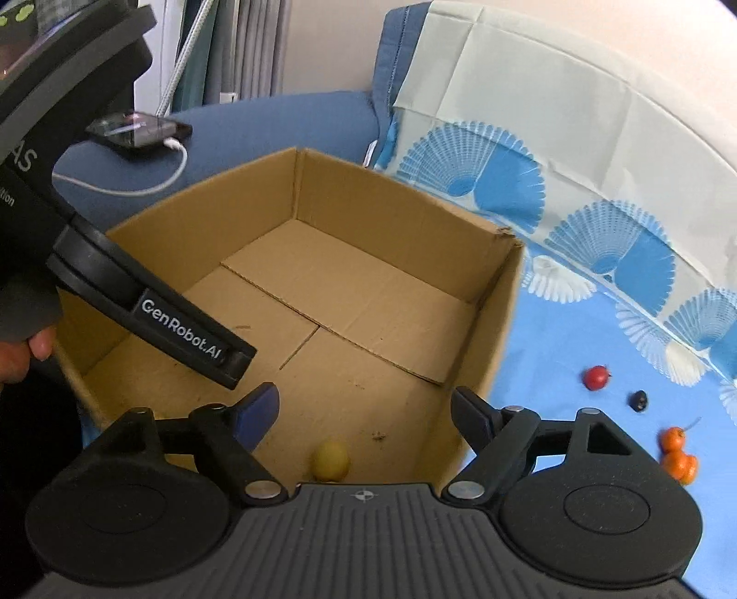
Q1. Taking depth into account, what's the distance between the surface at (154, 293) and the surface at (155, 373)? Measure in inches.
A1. Approximately 7.3 in.

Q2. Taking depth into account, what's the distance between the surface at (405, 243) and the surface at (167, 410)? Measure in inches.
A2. Approximately 11.4 in.

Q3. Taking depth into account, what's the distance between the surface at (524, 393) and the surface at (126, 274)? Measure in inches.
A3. Approximately 14.0 in.

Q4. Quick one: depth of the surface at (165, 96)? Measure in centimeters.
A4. It's roughly 53.5 cm from the lens.

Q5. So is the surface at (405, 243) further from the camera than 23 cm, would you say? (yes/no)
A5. Yes

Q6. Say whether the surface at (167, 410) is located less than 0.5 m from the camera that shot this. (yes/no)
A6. Yes

